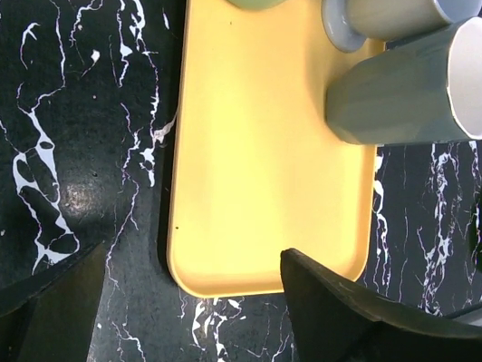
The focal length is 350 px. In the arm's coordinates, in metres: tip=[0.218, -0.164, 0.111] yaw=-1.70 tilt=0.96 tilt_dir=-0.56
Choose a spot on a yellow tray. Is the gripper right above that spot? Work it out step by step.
Yellow tray: pixel (266, 182)
Spot straight below the gripper: (117, 233)
Offset right in the picture ≈ 0.127 m
Offset up in the picture ≈ 0.039 m
Picture right, in the arm's axes = (cos(yaw), sin(yaw)) = (cos(-1.70), sin(-1.70)) = (-0.129, -0.992)
Picture up, in the arm's axes = (-sin(yaw), cos(yaw)) = (0.992, -0.129)
Move = offset right × picture right + offset up × picture up = 0.127 × (-0.129, -0.992) + 0.039 × (0.992, -0.129) = (0.022, -0.131) m
New position = tip + move = (0.218, -0.164) + (0.022, -0.131) = (0.240, -0.295) m
Distance to move = √(0.022² + (-0.131)²) = 0.133 m
Lined up (within 0.02 m)? 0.133 ≥ 0.02, so no
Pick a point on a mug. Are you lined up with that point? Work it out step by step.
Mug: pixel (419, 92)
Spot straight below the gripper: (117, 233)
Offset right in the picture ≈ 0.180 m
Offset up in the picture ≈ 0.100 m
Picture right, in the arm's axes = (cos(yaw), sin(yaw)) = (cos(-1.70), sin(-1.70)) = (-0.129, -0.992)
Picture up, in the arm's axes = (-sin(yaw), cos(yaw)) = (0.992, -0.129)
Move = offset right × picture right + offset up × picture up = 0.180 × (-0.129, -0.992) + 0.100 × (0.992, -0.129) = (0.076, -0.191) m
New position = tip + move = (0.218, -0.164) + (0.076, -0.191) = (0.294, -0.355) m
Distance to move = √(0.076² + (-0.191)²) = 0.206 m
Lined up (within 0.02 m)? 0.206 ≥ 0.02, so no
